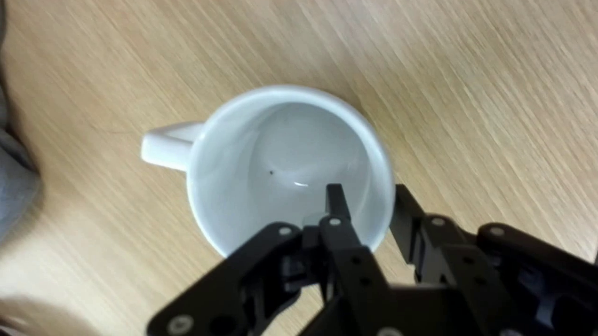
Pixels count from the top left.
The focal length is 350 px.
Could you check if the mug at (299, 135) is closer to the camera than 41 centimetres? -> yes
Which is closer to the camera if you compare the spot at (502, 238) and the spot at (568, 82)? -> the spot at (502, 238)
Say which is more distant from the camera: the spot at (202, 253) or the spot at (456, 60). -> the spot at (202, 253)
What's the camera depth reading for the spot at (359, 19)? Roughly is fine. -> 21 centimetres
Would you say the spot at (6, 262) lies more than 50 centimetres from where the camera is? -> no
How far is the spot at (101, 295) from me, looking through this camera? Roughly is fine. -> 31 centimetres
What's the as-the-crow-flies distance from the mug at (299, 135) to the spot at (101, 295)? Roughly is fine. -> 24 centimetres
